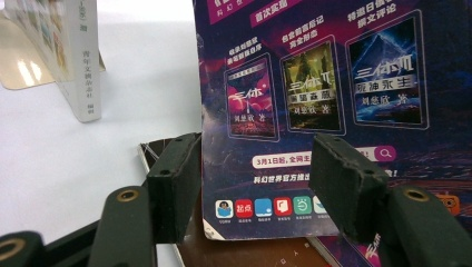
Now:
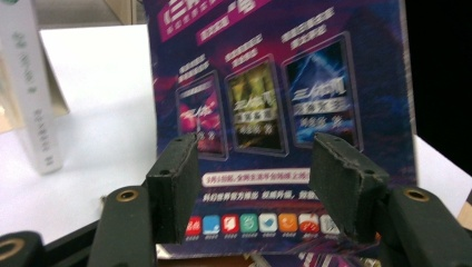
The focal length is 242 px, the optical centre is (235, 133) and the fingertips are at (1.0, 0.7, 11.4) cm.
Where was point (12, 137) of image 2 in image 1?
[55, 88]
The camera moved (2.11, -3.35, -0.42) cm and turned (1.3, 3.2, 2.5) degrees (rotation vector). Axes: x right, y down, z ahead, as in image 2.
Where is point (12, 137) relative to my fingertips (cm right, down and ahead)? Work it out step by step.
In image 1: (55, 88)
Lens distortion: small
Corrected for the turn = (55, 88) rotated by (-1.3, -3.2, -2.5) degrees = (32, 100)
Shift in y = 100 - 137 = -37 px
Pixels from centre = 100 - 133 = -33 px
Depth = (focal length * move down - pixels from centre * move ahead) / shift = (242 * (-3.35) - (-33) * (-0.42)) / (-37) = (-810.7 - 13.86) / (-37) = -824.56 / (-37) = 22.3 cm
Right of the camera: about -20.7 cm
Down from the camera: about 0.3 cm
From the fingertips = (right, down, depth) - fingertips = (-20.7, 0.3, 22.3) - (1.0, 0.7, 11.4) = (-21.7, -0.4, 10.9) cm
Between the fingers? no
